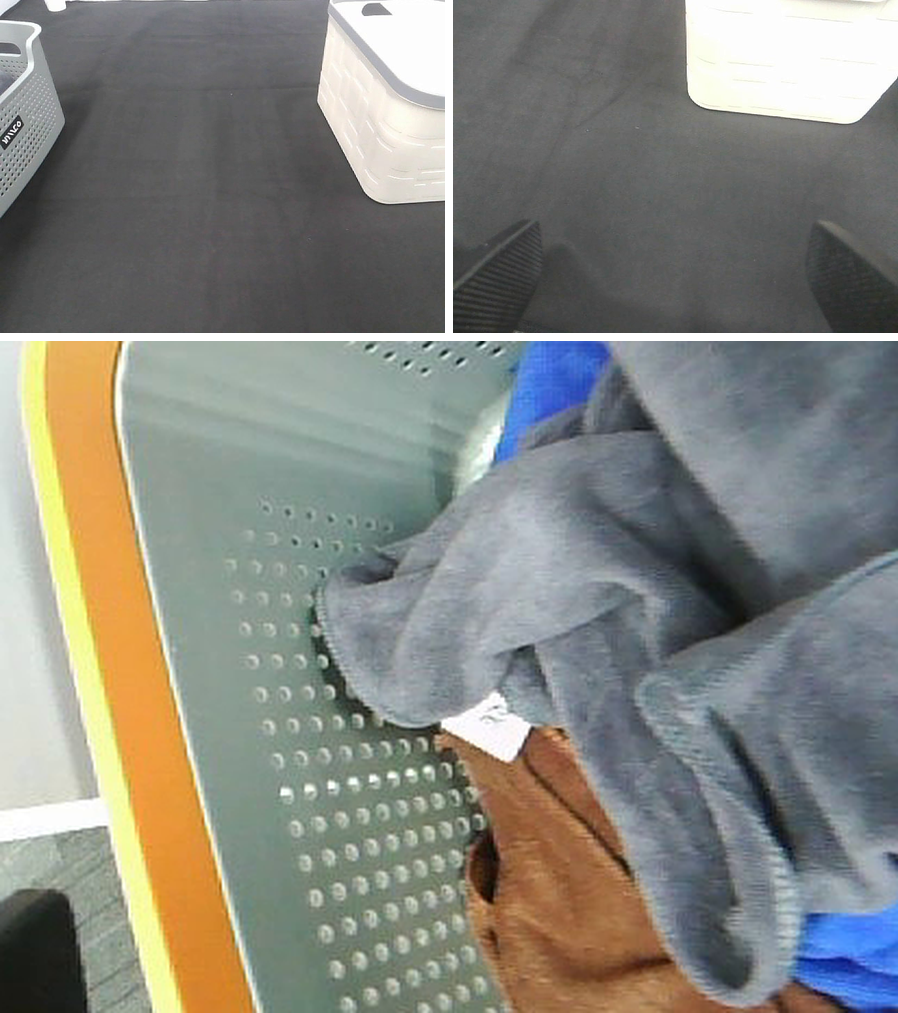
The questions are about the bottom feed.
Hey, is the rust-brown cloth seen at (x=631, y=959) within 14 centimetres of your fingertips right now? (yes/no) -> No
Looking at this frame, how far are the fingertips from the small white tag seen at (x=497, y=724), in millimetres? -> About 217 millimetres
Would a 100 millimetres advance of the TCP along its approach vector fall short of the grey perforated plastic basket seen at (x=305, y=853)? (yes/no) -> Yes
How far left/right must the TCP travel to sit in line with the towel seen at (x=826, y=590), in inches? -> Right 3.1 inches
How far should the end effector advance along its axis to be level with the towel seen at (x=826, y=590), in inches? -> About 5.4 inches
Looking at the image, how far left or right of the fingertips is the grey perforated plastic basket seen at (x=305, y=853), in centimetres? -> Left 5.3 centimetres
